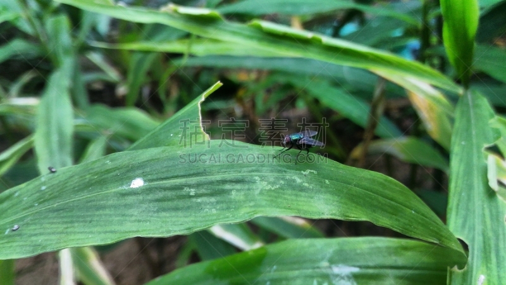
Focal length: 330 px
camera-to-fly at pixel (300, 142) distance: 3 inches
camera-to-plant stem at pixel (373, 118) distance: 4 inches
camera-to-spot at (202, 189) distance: 2 inches
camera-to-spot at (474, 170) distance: 2 inches
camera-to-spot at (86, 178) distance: 2 inches
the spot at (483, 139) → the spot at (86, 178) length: 3 inches
